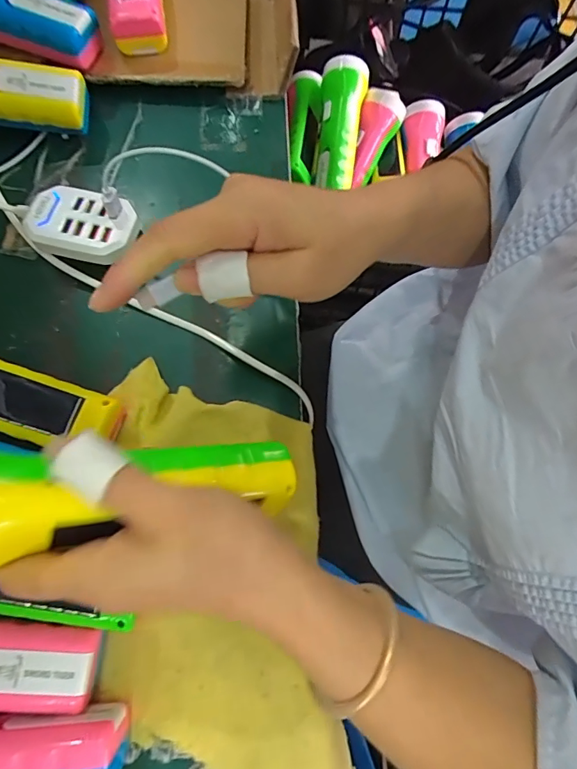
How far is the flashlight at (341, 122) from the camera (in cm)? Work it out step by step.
Endpoints: (347, 54), (336, 190)
Actual size ≈ 16.1 cm
Size in the image = √((347 - 336)² + (190 - 54)²) = 136 px
Focal length ≈ 440 px
Distance from the camera = focal length · actual size / size in the image = 440 · 16.1 / 136 = 52.1 cm
